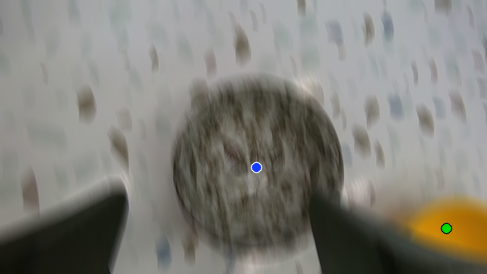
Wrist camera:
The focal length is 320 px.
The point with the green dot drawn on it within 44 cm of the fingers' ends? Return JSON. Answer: {"result": true}
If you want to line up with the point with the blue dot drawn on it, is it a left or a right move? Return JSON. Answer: {"result": "right"}
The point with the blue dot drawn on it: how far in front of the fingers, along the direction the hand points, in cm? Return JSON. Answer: {"result_cm": 7.7}
